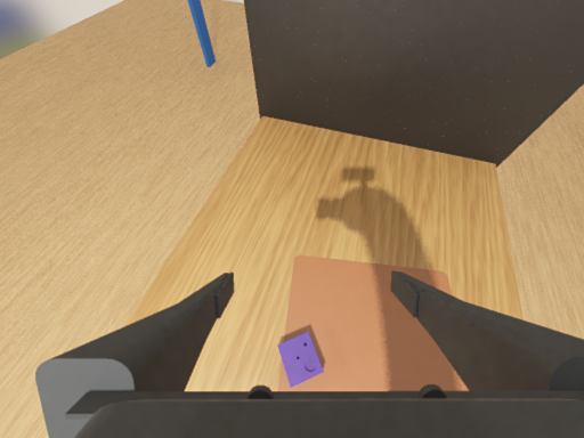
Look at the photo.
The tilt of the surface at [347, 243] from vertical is 90 degrees.
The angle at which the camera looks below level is 58 degrees.
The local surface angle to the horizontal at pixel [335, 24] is 90 degrees.
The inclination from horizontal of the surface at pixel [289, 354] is 0 degrees.
